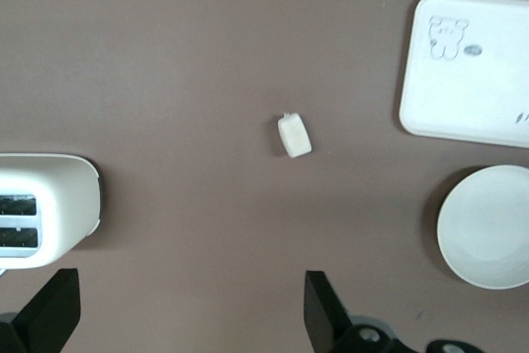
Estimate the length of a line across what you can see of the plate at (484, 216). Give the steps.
Real span: about 19.2 cm
Edge pixels: (483, 169), (483, 287)
Span in pixels = 287 - 169 = 118 px
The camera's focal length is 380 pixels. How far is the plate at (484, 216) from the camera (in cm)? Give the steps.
Depth = focal length * real span / span in pixels = 380 * 19.2 / 118 = 61.8 cm
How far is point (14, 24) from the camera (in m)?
0.609
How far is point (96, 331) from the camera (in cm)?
65.2
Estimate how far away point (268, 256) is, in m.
0.633
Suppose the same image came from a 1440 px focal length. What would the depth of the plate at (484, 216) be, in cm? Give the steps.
Depth = focal length * real span / span in pixels = 1440 * 19.2 / 118 = 234.3 cm
